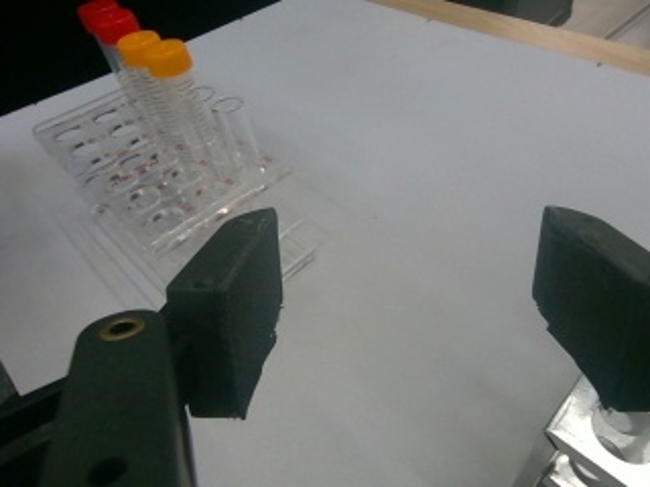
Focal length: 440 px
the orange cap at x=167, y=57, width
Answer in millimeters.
About 19 mm.

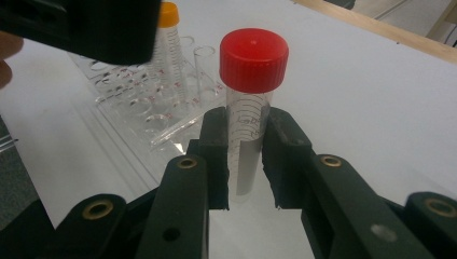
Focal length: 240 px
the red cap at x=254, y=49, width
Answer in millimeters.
About 17 mm.

